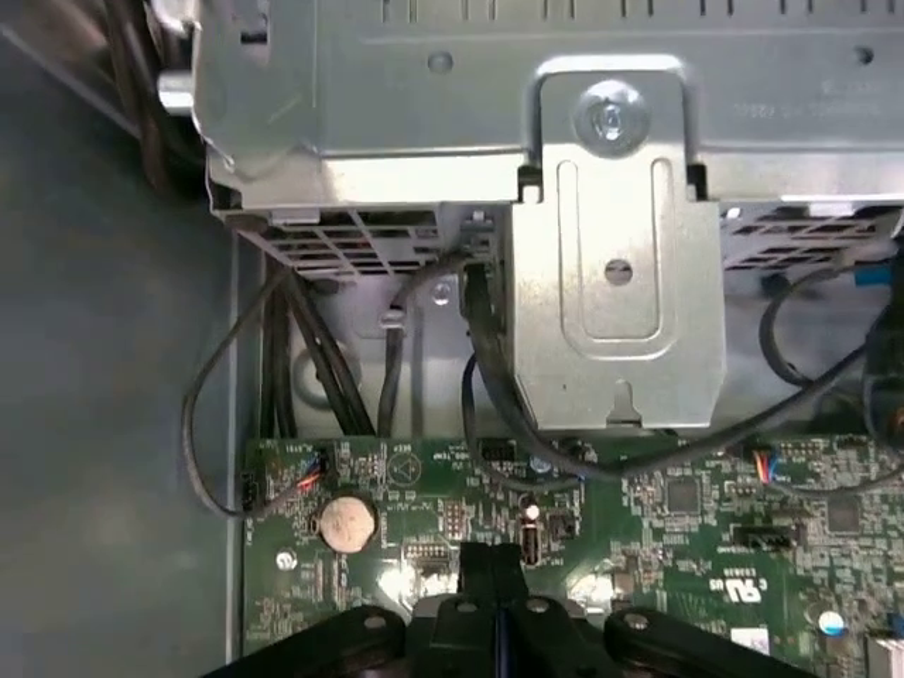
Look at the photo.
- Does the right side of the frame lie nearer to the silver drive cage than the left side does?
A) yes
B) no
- A)
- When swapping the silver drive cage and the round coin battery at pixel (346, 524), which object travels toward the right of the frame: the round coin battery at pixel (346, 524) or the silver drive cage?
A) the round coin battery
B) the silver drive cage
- A)
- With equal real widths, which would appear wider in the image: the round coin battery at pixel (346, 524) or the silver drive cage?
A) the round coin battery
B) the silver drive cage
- B)
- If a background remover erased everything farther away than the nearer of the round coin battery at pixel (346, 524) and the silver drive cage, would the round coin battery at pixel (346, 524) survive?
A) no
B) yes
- A)
